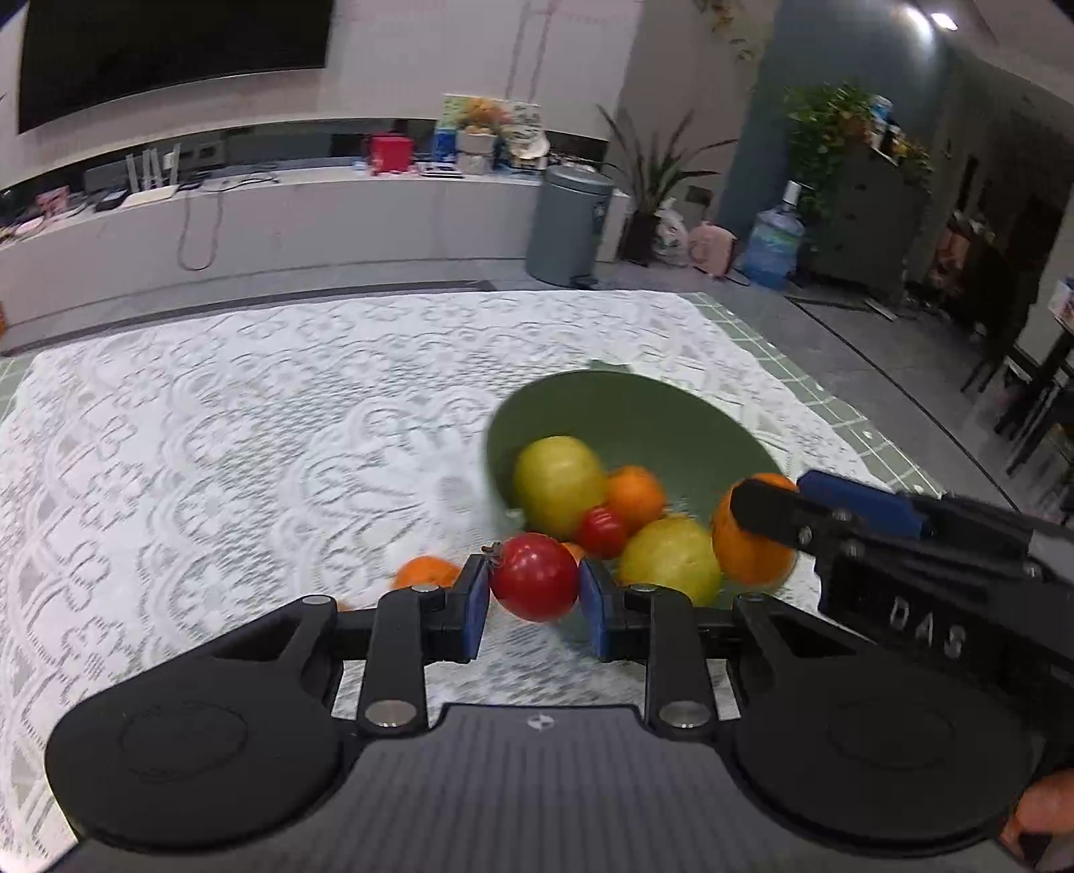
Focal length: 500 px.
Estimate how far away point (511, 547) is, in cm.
14.9
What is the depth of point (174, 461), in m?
0.307
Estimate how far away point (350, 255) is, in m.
1.521
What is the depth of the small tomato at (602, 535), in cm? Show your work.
Real size ≈ 2.9 cm
Opposite edges: (584, 519), (621, 551)
Size in the image = √((621 − 584)² + (551 − 519)²) = 49 px
Distance = focal length × real size ÷ size in the image = 500 × 2.9 ÷ 49 = 29.6 cm
